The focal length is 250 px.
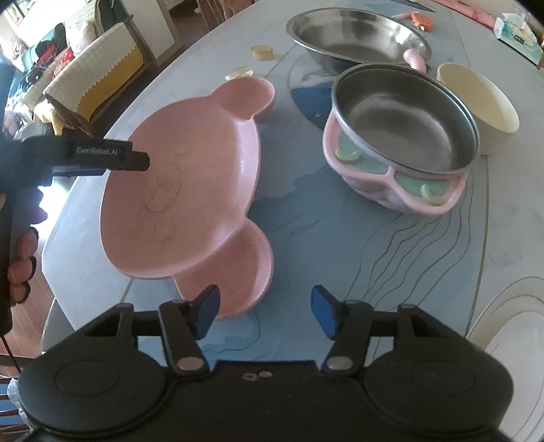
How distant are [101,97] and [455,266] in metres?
1.947

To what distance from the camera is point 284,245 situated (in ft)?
0.663

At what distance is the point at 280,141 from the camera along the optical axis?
0.787ft

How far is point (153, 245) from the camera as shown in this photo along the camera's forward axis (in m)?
0.212

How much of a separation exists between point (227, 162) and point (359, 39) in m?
0.288

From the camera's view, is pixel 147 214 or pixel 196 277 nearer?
pixel 196 277

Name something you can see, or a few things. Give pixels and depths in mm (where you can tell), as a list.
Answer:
- cream bowl (479,105)
- wide steel basin (357,34): 275 mm
- tissue box (517,34)
- pink bear-shaped plate (190,184): 233 mm
- white plate (510,323)
- pink-rimmed holder (374,184): 144 mm

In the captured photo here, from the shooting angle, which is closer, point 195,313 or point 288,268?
point 195,313

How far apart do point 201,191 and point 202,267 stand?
7.9 cm

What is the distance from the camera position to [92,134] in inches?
53.78

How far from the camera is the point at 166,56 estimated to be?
1654 millimetres

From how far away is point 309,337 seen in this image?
0.572 feet

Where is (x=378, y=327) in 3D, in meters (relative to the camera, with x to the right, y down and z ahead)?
(0.039, 0.033, 0.078)

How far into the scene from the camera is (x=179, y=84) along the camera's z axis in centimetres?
30.8

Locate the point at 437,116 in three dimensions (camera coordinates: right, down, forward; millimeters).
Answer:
(156, -106, 176)

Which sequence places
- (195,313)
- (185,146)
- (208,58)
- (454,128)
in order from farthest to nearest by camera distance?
1. (208,58)
2. (185,146)
3. (454,128)
4. (195,313)

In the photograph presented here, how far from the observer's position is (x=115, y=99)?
138.1cm

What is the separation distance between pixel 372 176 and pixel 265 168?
0.116 m
